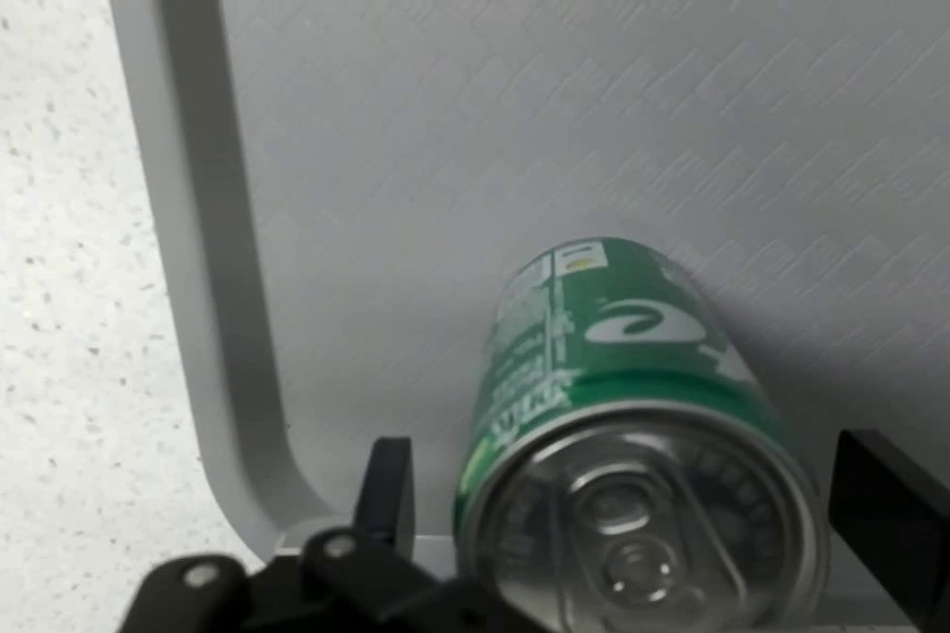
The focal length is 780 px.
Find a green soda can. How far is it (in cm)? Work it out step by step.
Pixel: (629, 358)
Edges: (470, 443), (784, 432)
Size in pixels = sqrt((784 - 470)^2 + (443 - 432)^2) = 314 px
Actual size: about 4.6 cm
Depth = focal length * actual size / size in pixels = 780 * 4.6 / 314 = 11.4 cm
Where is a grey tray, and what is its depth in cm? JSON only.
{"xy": [425, 130], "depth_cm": 19.5}
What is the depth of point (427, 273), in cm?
20.9
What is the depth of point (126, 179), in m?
0.208
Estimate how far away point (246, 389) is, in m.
0.217
